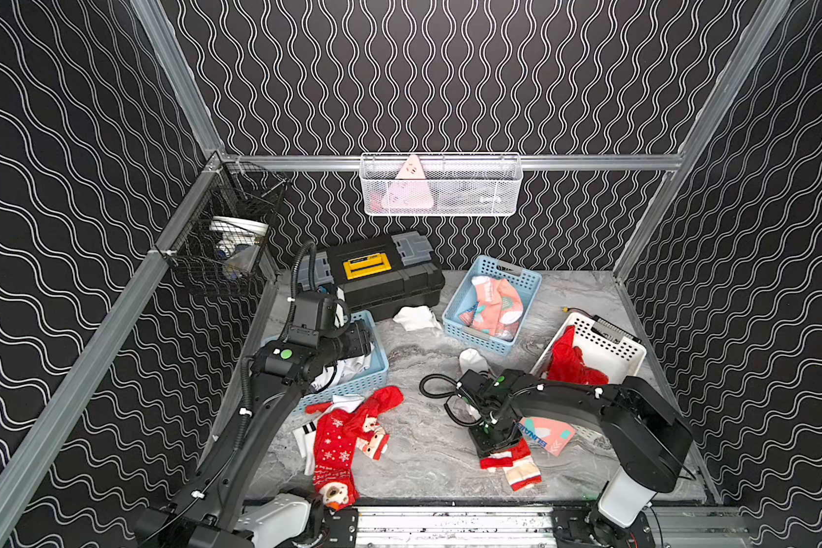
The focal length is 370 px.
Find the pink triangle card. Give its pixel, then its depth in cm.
(410, 190), 88.2 cm
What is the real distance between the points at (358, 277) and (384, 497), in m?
0.535
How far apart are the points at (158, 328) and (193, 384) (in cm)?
17.9
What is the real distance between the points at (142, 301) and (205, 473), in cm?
41.1
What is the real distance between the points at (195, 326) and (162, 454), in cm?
28.0
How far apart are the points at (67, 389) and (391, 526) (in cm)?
61.4
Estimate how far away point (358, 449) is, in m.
0.858
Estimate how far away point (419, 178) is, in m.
0.908
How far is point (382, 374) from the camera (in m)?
0.916
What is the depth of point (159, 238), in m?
0.734
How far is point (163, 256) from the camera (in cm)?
71.1
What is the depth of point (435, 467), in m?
0.845
